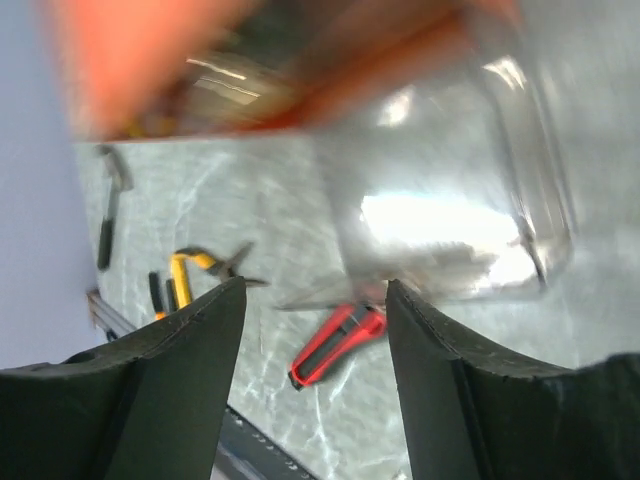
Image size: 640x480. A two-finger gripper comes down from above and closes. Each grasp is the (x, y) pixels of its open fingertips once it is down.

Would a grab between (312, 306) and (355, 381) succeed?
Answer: Yes

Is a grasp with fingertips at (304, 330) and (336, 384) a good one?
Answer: Yes

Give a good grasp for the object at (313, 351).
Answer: [[315, 318], [349, 371]]

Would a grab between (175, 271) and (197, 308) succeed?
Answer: No

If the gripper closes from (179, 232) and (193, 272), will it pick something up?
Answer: Yes

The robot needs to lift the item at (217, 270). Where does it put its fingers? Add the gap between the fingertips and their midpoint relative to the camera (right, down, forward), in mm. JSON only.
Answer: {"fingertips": [[199, 241], [212, 277]], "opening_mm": 44, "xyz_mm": [-137, 24, 442]}

